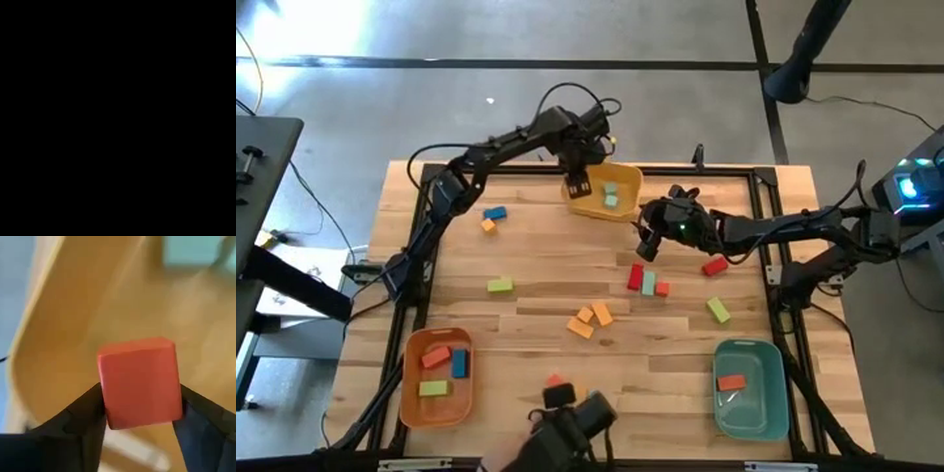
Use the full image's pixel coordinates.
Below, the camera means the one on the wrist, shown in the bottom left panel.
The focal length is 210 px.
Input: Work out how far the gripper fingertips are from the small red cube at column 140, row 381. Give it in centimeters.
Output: 3.2cm
